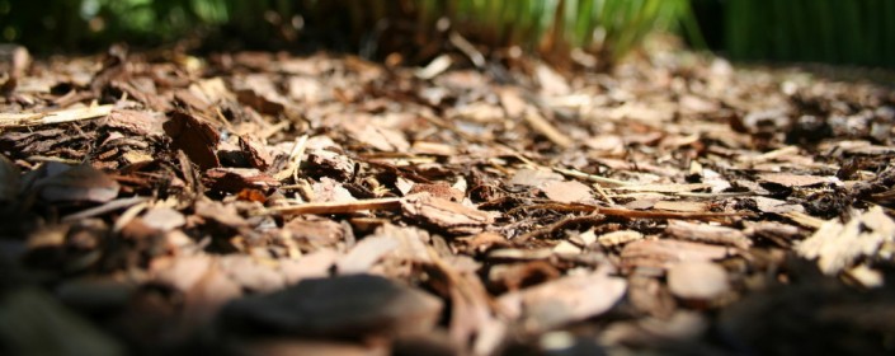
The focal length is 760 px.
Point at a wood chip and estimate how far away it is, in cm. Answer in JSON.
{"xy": [564, 300], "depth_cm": 22.5}
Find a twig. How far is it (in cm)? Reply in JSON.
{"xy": [338, 206], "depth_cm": 27.9}
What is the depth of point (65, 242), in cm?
22.7
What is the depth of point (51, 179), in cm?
25.5
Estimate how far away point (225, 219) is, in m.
0.256
